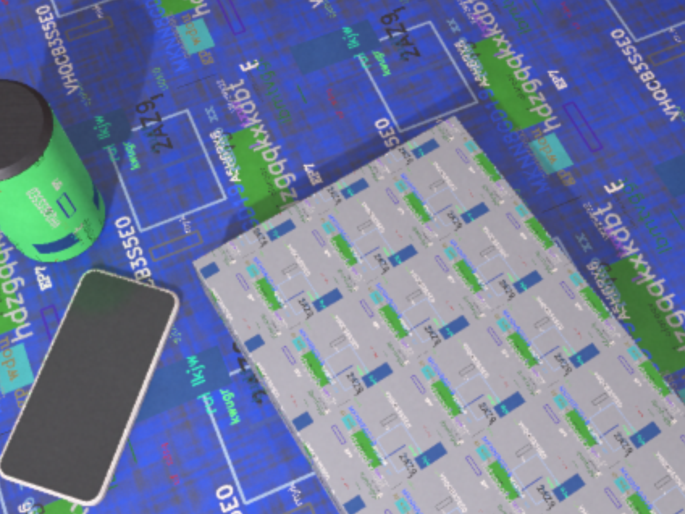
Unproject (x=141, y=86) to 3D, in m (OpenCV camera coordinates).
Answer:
(-0.148, -0.126, 0.600)

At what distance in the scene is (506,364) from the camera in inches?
18.39

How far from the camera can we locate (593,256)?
553 millimetres

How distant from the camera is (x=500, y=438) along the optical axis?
1.479ft

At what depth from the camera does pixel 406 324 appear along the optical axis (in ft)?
1.560

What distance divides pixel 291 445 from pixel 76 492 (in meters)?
0.131

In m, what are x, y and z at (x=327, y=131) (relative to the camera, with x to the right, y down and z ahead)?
(-0.011, -0.090, 0.587)

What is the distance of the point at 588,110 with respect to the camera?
0.597 meters

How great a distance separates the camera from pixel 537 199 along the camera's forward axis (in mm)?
568

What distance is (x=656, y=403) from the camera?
46.0 cm

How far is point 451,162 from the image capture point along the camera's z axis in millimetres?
517

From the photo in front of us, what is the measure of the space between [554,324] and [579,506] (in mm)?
103
